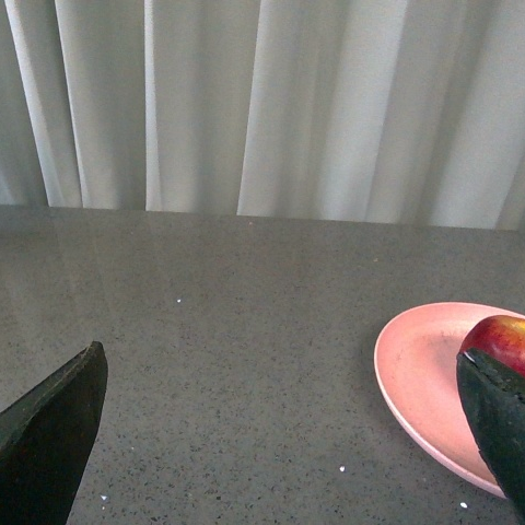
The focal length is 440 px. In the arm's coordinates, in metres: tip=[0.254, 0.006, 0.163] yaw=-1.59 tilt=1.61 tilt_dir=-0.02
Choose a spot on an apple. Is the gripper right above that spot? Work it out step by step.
Apple: pixel (521, 343)
Where the gripper would land: below the image
Error right in the image ≈ 0.227 m
Error up in the image ≈ 0.205 m
Image right, in the arm's axes = (cos(yaw), sin(yaw)) = (cos(-1.59), sin(-1.59)) = (-0.019, -1.000)
Image up, in the arm's axes = (-sin(yaw), cos(yaw)) = (1.000, -0.019)
Move = error right · image right + error up · image up = 0.227 · (-0.019, -1.000) + 0.205 · (1.000, -0.019) = (0.201, -0.231) m
Goal = tip + move = (0.254, 0.006) + (0.201, -0.231) = (0.455, -0.225) m
Length of the move = √(0.201² + (-0.231)²) = 0.306 m
Lined up (within 0.02 m)? 0.306 ≥ 0.02, so no
